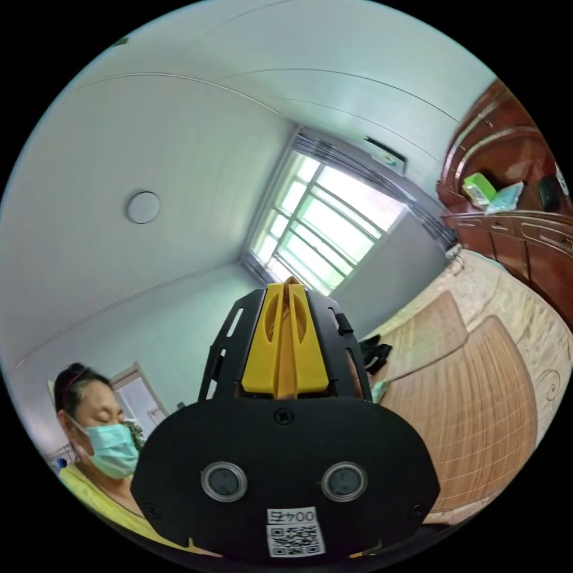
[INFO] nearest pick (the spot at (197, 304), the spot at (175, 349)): the spot at (175, 349)
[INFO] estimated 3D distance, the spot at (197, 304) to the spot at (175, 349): 1.01 m
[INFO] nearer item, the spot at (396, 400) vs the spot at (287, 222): the spot at (396, 400)
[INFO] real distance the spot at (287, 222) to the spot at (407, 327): 2.82 m
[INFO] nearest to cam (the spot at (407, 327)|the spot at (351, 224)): the spot at (407, 327)
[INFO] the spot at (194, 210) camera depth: 2.25 m
